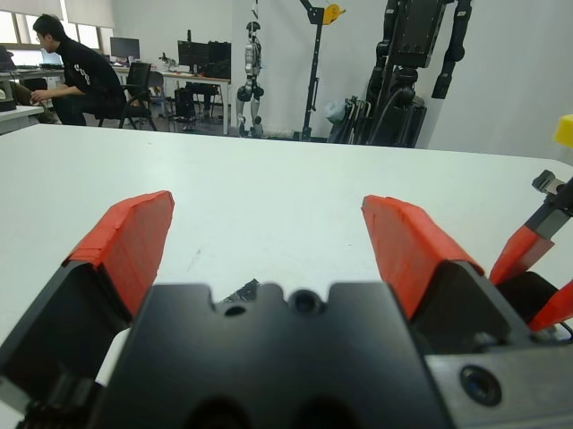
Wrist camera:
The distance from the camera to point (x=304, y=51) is 2.68 metres.
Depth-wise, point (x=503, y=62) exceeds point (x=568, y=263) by 1.75 metres.
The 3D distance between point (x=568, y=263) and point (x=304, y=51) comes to 2.98 metres.
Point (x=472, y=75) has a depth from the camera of 2.12 metres.
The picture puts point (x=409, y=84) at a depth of 1.81 metres.
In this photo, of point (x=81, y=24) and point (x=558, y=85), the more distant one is point (x=81, y=24).
